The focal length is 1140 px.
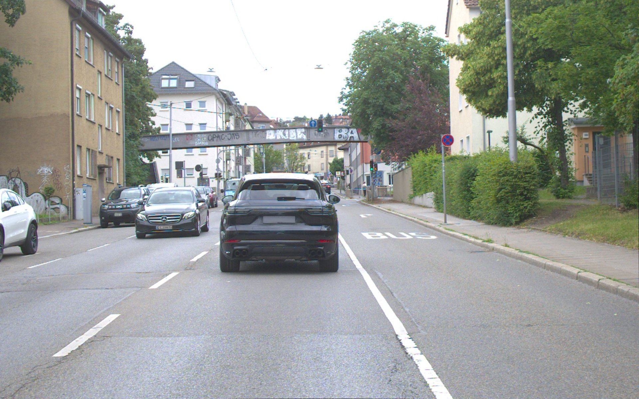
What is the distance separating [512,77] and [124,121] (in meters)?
28.6

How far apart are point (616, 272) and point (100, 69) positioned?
43303 millimetres

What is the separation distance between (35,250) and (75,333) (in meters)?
16.0

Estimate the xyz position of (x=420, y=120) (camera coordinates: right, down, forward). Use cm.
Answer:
(658, -473, 7263)

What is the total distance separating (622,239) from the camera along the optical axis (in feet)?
76.9

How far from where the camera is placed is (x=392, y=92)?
75563mm

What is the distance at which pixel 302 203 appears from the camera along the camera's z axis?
58.4ft

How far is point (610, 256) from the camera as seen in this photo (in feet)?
65.4

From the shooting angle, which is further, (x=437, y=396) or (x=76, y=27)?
(x=76, y=27)

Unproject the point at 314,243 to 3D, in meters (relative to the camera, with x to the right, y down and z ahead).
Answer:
(-0.05, 0.74, 17.81)

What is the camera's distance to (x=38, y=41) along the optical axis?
52021 mm

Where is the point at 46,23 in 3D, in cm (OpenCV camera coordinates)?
(-1238, -783, 5210)

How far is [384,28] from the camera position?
76265 mm

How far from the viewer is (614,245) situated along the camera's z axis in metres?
22.6

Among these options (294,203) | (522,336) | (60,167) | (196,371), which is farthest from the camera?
(60,167)

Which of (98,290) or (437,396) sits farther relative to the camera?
(98,290)

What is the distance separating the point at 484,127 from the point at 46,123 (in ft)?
71.8

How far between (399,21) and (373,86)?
476 centimetres

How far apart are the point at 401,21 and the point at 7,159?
1340 inches

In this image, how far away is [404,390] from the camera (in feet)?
27.7

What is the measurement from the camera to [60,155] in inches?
2047

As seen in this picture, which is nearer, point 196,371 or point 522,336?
point 196,371

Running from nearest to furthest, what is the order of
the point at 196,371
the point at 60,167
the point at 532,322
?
1. the point at 196,371
2. the point at 532,322
3. the point at 60,167
